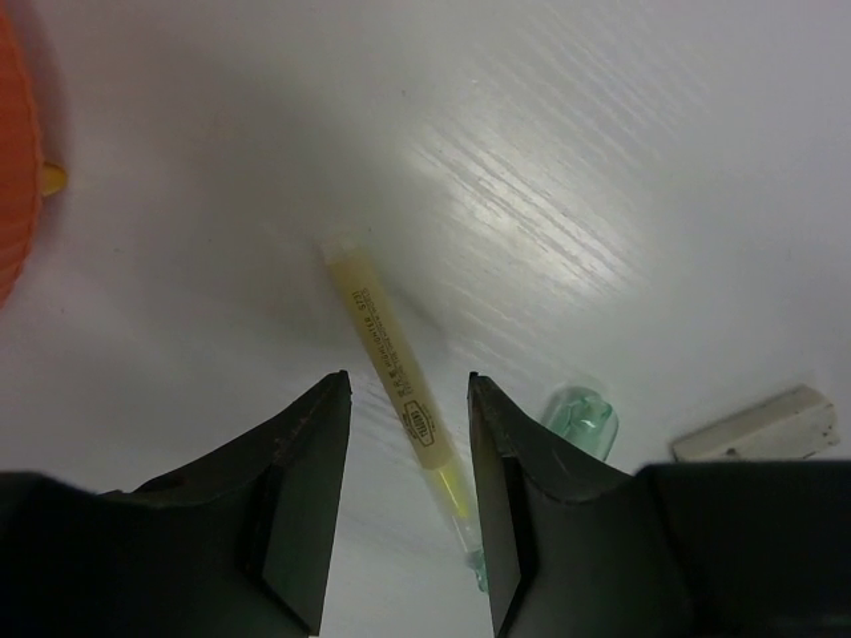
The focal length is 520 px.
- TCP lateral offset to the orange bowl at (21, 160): left: 8.6 cm
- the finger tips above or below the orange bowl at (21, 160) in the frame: below
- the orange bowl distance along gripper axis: 2.2 cm
